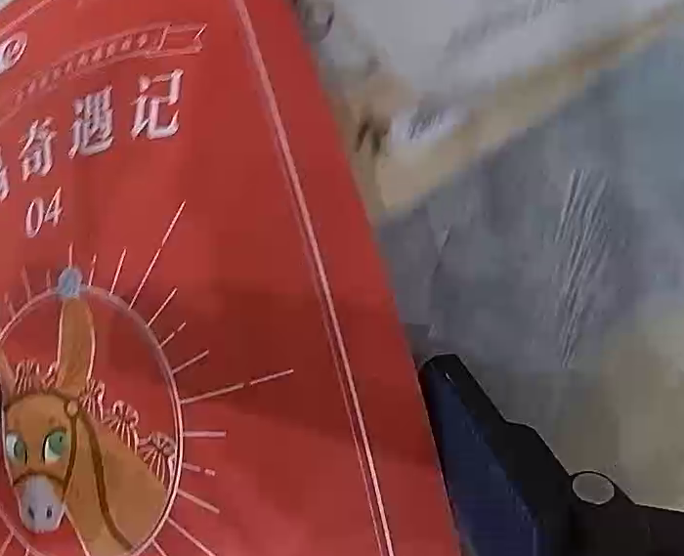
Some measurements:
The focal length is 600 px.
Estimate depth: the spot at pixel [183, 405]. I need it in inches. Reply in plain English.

Estimated at 5.0 inches.

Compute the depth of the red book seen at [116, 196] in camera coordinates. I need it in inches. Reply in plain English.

About 5.6 inches.

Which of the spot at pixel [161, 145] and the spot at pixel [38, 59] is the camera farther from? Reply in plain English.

The spot at pixel [38, 59].

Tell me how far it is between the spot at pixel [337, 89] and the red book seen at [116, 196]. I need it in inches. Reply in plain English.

That's roughly 2.4 inches.

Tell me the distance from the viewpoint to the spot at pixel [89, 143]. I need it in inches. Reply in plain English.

Roughly 5.8 inches.

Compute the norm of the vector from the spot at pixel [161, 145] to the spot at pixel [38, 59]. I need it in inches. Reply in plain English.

Straight line: 2.6 inches.

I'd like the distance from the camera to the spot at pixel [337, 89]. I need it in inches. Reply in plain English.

About 5.2 inches from the camera.

